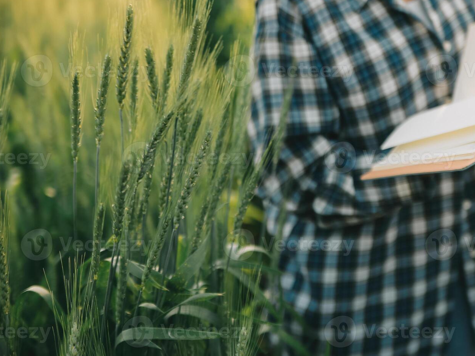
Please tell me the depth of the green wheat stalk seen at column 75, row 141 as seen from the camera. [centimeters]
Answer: 56.6 centimeters
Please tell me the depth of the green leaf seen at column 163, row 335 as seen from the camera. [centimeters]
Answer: 51.5 centimeters
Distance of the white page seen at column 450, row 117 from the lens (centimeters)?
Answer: 72.0 centimeters
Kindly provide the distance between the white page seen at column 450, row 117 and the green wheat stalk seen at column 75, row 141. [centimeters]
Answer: 47.9 centimeters
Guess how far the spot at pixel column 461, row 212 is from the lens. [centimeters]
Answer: 100.1 centimeters
